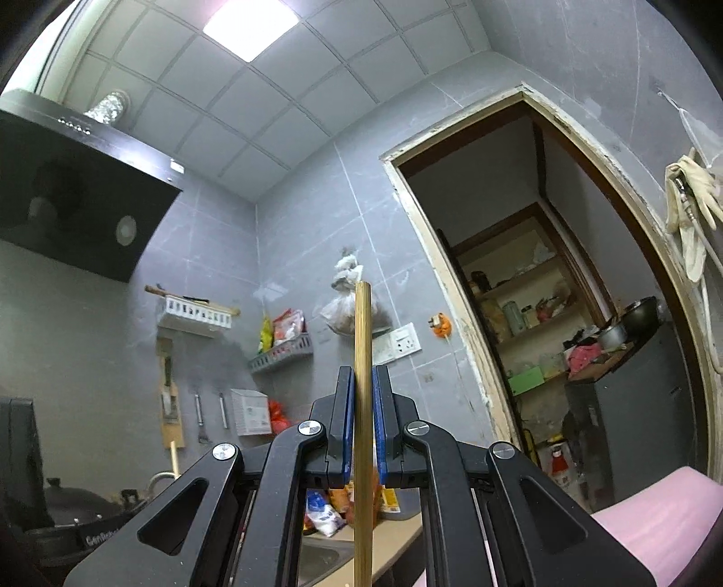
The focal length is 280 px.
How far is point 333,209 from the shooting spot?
111.0cm

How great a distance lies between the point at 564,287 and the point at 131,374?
7.942 ft

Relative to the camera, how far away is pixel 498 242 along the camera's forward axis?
1980 millimetres

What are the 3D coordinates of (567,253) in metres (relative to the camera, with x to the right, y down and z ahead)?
(1.478, -0.339, 1.542)

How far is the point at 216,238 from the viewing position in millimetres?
1130

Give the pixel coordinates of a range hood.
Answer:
[76, 203]

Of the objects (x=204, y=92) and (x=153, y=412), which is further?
(x=204, y=92)

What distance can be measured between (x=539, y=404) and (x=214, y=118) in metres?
2.531

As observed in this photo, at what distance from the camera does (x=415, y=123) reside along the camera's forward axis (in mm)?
995

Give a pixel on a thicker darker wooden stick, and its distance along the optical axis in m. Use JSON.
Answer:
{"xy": [362, 334], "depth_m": 0.133}

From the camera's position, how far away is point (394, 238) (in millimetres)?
920

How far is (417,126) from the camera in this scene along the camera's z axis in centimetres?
98.3

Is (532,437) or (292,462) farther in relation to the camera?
(532,437)

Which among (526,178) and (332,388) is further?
(526,178)

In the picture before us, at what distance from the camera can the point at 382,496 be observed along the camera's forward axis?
0.611 m

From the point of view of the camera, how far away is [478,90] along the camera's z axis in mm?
857

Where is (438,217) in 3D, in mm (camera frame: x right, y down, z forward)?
(654, -686, 2126)

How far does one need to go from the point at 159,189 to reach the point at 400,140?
931 millimetres

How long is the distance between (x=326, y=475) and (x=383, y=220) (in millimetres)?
965
